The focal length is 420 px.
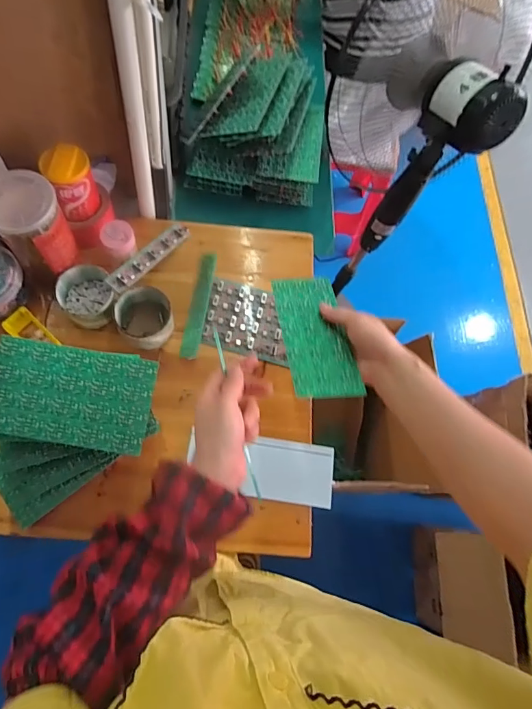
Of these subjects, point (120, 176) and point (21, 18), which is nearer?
point (21, 18)

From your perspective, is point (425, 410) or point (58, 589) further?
point (425, 410)

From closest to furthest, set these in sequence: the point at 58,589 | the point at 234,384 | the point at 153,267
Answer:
the point at 58,589
the point at 234,384
the point at 153,267

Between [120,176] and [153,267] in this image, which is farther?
[120,176]

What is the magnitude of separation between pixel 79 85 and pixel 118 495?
1.807 feet

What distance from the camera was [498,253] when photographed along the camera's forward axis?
1.733 meters

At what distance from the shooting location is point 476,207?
1.786m

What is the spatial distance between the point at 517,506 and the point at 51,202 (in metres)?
0.586

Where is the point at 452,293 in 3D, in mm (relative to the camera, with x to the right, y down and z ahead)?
(779, -256, 1866)

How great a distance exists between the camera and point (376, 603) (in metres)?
1.410

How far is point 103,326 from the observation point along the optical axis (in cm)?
60.9

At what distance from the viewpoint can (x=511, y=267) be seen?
67.68 inches

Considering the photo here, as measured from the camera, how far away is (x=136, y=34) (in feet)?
1.468

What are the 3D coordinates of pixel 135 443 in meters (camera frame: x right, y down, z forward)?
(-0.140, 0.094, 0.432)

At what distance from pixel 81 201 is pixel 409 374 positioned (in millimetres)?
503

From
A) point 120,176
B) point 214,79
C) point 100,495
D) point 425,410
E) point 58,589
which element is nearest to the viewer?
point 58,589

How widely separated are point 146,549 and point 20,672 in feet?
0.372

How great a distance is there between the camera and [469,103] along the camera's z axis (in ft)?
2.272

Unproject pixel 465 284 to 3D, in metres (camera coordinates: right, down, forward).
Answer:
(0.813, -0.290, 1.832)

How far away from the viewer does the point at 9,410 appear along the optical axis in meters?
0.417

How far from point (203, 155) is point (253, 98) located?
118mm

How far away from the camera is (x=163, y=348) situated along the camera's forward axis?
0.612 m

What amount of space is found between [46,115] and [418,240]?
168.4 centimetres
